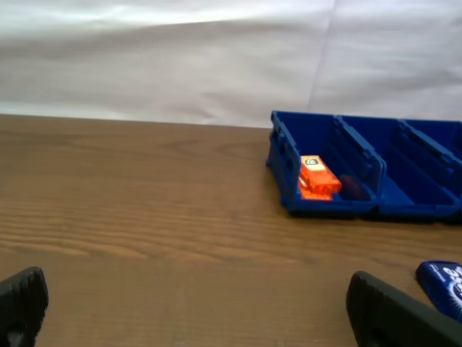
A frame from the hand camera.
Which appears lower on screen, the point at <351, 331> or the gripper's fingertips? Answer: the point at <351, 331>
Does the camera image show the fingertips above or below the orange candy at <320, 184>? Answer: below
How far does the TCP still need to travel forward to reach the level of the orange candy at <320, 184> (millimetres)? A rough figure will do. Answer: 274
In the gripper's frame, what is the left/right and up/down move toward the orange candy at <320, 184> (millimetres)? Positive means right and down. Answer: (141, 107)
